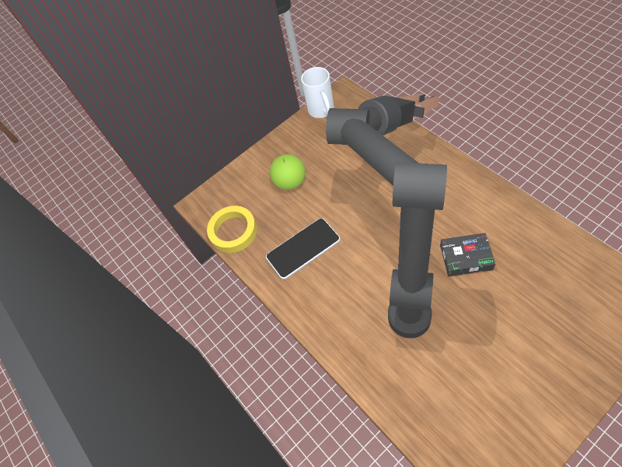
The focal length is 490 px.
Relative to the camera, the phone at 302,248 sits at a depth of 1036 mm.
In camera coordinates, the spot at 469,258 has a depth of 948 mm.
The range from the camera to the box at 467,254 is 952 mm.
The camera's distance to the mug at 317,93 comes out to 1159 mm.
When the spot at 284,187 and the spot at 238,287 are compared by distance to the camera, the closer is the spot at 284,187.
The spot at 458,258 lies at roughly 952 mm from the camera.
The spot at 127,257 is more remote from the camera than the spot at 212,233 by 848 mm.
